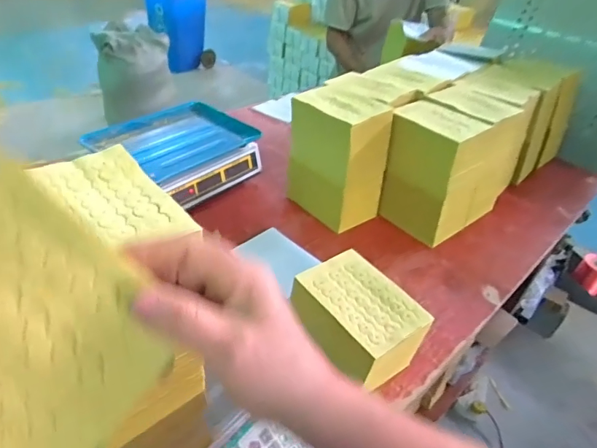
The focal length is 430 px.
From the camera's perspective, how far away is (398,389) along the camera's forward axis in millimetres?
629

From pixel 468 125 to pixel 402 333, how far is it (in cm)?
42.8

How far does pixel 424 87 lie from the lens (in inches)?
36.33

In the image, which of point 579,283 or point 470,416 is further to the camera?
point 579,283

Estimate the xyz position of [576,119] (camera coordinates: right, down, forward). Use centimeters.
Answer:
(79.8, -30.2, 130.7)

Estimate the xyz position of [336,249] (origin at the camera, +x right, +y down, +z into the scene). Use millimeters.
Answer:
(72, 50, 847)

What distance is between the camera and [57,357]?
213 mm

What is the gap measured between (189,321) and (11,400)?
0.09 meters

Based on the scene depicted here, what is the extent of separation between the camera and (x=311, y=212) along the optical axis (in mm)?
917

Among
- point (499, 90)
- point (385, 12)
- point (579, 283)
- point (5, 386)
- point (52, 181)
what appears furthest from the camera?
point (579, 283)

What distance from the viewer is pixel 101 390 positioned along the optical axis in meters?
0.22

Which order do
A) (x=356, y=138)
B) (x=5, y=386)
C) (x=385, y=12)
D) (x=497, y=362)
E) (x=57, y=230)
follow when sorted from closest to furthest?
(x=5, y=386) < (x=57, y=230) < (x=356, y=138) < (x=385, y=12) < (x=497, y=362)

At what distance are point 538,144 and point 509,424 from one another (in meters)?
1.10

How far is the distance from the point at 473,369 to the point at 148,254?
1291 mm

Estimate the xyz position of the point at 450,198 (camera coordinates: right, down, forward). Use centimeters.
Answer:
(27.8, -4.6, 82.0)

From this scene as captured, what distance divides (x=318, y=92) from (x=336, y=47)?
32.13 inches

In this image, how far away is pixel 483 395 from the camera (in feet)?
5.61

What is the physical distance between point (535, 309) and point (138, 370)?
191.5cm

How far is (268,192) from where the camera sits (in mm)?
981

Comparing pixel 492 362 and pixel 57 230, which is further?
pixel 492 362

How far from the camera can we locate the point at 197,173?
2.820ft

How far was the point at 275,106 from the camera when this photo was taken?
48.75 inches

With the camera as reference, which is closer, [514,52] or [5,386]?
[5,386]
